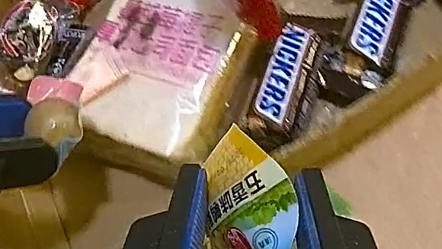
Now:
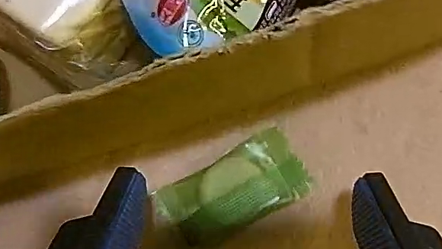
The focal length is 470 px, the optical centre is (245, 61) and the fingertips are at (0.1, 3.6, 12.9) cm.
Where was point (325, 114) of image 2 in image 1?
[350, 164]
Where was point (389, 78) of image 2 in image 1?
[385, 131]
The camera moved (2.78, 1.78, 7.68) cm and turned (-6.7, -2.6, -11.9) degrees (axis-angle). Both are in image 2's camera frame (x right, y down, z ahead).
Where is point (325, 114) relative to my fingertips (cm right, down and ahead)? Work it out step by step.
Same point in image 1: (350, 164)
Lens distortion: too large to triangulate
Estimated depth ≈ 14.7 cm
Right of the camera = (x - centre x) · depth / focal length = (325 - 245) · 14.7 / 470 = 2.5 cm
Down from the camera = (y - centre y) · depth / focal length = (114 - 61) · 14.7 / 470 = 1.7 cm
Offset = (right, down, depth) - fingertips = (2.5, 1.7, 14.7) - (0.1, 3.6, 12.9) = (2.4, -1.9, 1.8) cm
Would closing now pinch that exact spot? no
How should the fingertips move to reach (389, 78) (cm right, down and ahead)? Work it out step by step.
Same point in image 1: (385, 131)
Lens distortion: too large to triangulate
Estimated depth ≈ 14.8 cm
Right of the camera ≈ 4.7 cm
Down from the camera ≈ 0.5 cm
Offset = (right, down, depth) - fingertips = (4.7, 0.5, 14.8) - (0.1, 3.6, 12.9) = (4.6, -3.1, 1.9) cm
Would closing now pinch that exact spot? no
